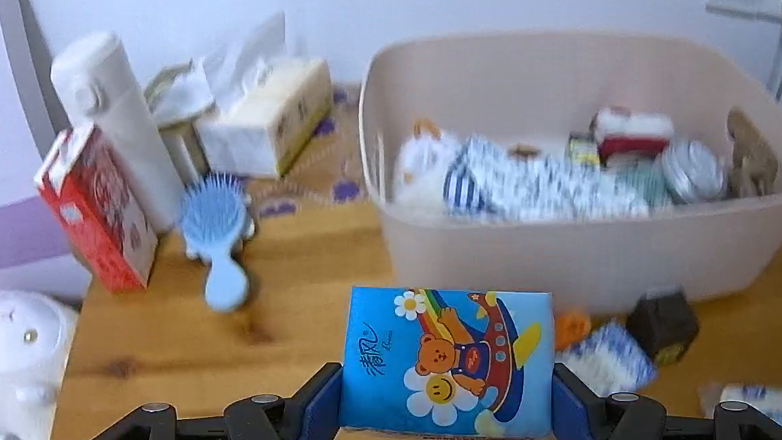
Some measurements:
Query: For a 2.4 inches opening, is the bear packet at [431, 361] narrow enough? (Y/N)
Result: Y
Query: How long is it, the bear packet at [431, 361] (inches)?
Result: I'd say 2.2 inches.
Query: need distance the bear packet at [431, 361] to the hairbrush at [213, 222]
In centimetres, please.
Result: The distance is about 30.0 centimetres.
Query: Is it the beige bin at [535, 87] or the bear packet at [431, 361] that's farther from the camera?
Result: The beige bin is the farther one.
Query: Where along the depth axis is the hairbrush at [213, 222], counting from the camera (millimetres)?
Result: I'd say 364 millimetres.
